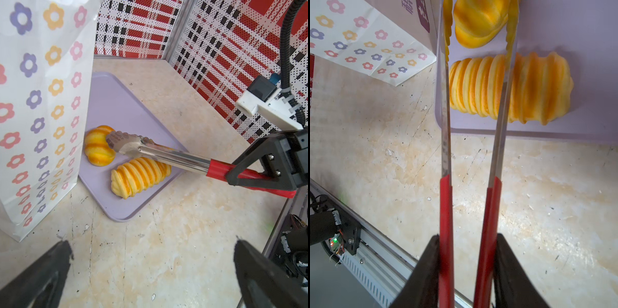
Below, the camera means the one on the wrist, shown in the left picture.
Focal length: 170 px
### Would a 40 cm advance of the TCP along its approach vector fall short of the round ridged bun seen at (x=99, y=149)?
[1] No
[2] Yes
[1] No

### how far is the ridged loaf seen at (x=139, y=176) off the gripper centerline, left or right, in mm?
Left by 20 mm

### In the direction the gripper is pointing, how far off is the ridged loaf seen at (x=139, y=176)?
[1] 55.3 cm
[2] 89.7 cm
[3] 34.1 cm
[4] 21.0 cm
[4] 21.0 cm

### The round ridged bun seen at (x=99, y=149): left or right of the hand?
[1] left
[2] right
[1] left

